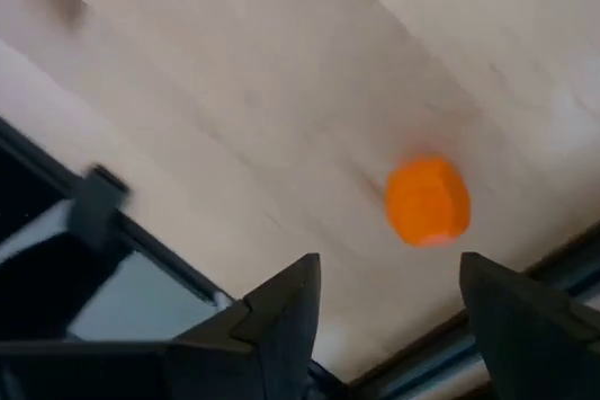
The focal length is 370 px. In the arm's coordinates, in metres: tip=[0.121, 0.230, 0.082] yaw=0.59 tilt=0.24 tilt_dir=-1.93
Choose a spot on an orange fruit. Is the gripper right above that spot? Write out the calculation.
Orange fruit: at (426, 195)
Spot straight below the gripper: (401, 195)
Gap right in the image ≈ 0.010 m
Gap up in the image ≈ 0.002 m
Image right, in the arm's axes = (cos(yaw), sin(yaw)) = (cos(0.59), sin(0.59)) = (0.831, 0.556)
Image up, in the arm's axes = (-sin(yaw), cos(yaw)) = (-0.556, 0.831)
Move = gap right × image right + gap up × image up = 0.010 × (0.831, 0.556) + 0.002 × (-0.556, 0.831) = (0.007, 0.007) m
Target = tip + move = (0.121, 0.230) + (0.007, 0.007) = (0.128, 0.237) m
Distance to move = √(0.007² + 0.007²) = 0.010 m
Lined up (within 0.02 m)? 0.010 < 0.02, so yes
